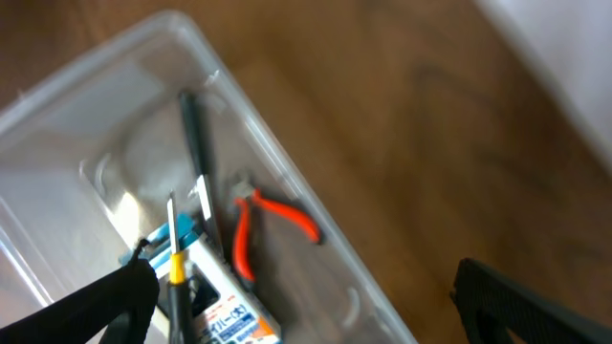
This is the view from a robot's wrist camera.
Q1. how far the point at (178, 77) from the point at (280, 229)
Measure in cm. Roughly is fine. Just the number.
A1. 18

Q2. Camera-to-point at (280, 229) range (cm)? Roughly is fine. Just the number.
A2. 31

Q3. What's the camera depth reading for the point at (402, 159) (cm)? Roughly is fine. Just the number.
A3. 32

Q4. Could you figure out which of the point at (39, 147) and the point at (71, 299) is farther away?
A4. point at (39, 147)

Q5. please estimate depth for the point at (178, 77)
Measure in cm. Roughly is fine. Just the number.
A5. 31

